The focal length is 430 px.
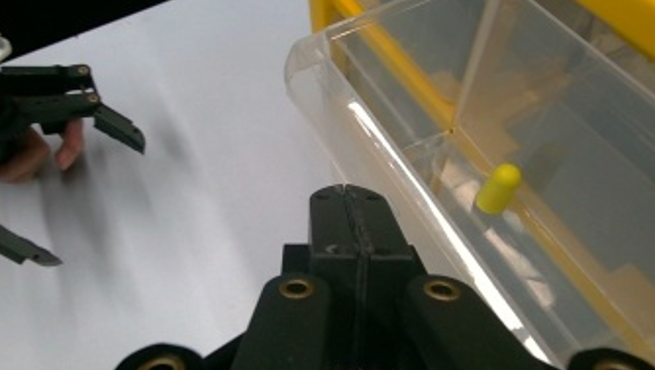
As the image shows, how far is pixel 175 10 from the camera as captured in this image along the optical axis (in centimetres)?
45.6

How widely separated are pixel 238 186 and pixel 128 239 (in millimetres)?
94

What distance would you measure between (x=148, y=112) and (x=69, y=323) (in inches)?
7.56

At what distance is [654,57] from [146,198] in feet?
1.066

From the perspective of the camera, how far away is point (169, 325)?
28.5 centimetres

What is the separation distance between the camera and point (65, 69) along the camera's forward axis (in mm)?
285

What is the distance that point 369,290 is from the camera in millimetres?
78

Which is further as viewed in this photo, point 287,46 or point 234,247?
point 287,46

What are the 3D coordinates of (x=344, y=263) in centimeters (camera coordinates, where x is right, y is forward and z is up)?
(0.3, 7.7, -1.4)

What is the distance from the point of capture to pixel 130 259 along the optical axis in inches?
12.24

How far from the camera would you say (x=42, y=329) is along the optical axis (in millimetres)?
286

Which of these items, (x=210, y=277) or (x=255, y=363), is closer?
(x=255, y=363)

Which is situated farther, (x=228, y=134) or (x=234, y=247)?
(x=228, y=134)

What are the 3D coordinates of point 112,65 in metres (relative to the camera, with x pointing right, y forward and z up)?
(-0.217, 0.418, 0.121)

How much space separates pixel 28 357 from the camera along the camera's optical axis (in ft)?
0.910

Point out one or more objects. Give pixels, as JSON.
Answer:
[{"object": "small yellow peg", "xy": [499, 188]}]

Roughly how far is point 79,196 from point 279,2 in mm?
279

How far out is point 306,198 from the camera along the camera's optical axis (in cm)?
33.1
